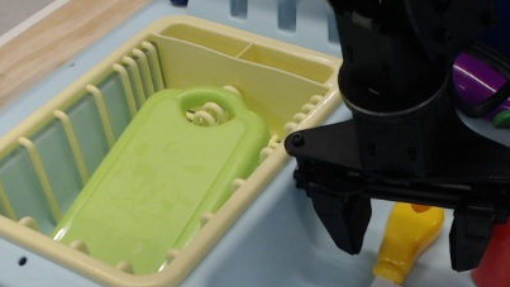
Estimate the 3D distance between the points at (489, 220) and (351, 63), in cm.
8.8
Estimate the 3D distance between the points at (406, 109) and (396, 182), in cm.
4.7
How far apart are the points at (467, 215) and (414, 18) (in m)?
0.105
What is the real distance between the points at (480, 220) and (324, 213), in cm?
6.9
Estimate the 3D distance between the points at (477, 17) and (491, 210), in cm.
8.3
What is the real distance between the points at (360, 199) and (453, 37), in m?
0.122
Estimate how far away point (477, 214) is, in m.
0.310
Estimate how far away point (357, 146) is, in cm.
32.2
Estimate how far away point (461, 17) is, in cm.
24.9
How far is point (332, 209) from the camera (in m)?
0.340
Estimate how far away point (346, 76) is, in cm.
28.3
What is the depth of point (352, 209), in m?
0.353
